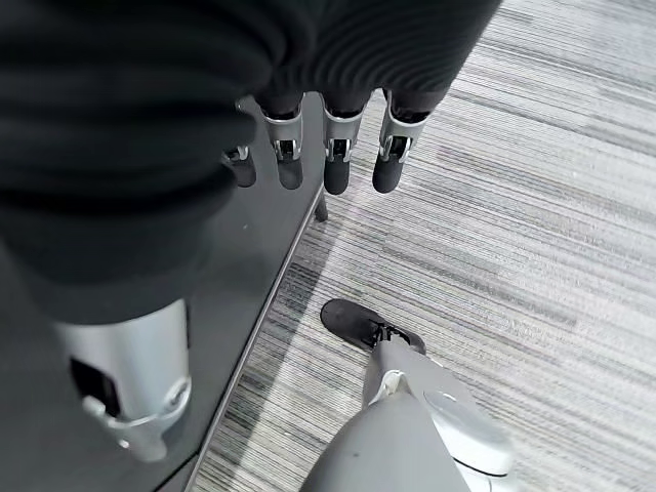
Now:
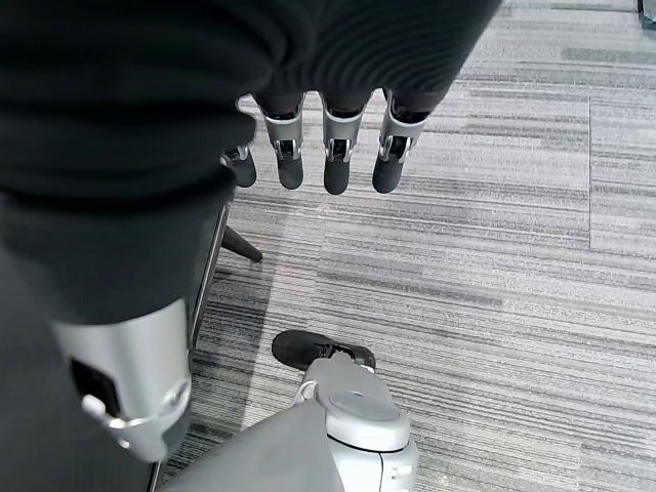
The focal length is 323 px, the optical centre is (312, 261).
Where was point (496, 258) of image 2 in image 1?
[581, 277]
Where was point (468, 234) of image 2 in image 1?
[558, 244]
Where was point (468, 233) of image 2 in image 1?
[559, 243]
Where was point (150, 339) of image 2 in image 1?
on the gripper
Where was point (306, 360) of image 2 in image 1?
[357, 334]
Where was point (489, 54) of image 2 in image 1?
[626, 53]
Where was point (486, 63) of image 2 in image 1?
[624, 61]
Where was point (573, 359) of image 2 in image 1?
[632, 396]
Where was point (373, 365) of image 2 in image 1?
[424, 355]
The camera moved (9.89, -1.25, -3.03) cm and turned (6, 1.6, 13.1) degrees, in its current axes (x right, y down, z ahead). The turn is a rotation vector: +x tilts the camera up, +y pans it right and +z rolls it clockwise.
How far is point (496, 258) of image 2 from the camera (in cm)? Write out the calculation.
Same point in image 1: (581, 277)
Lens distortion: small
With the camera's turn undone = (581, 277) rotated by (-6, -1.6, -13.1) degrees = (567, 251)
Disparity in x = 567 - 496 = 71 px
Pixels from centre = 567 - 312 = 255 px
Depth = (focal length * move right - pixels from centre * move ahead) / disparity = (323 * 9.89 - 255 * (-3.03)) / 71 = (3194.47 - (-772.65)) / 71 = 3967.12 / 71 = 55.9 cm
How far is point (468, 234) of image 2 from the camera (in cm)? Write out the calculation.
Same point in image 1: (558, 244)
Lens distortion: small
With the camera's turn undone = (558, 244) rotated by (-6, -1.6, -13.1) degrees = (536, 225)
Disparity in x = 536 - 468 = 68 px
Pixels from centre = 536 - 312 = 224 px
Depth = (focal length * move right - pixels from centre * move ahead) / disparity = (323 * 9.89 - 224 * (-3.03)) / 68 = (3194.47 - (-678.72)) / 68 = 3873.19 / 68 = 57.0 cm
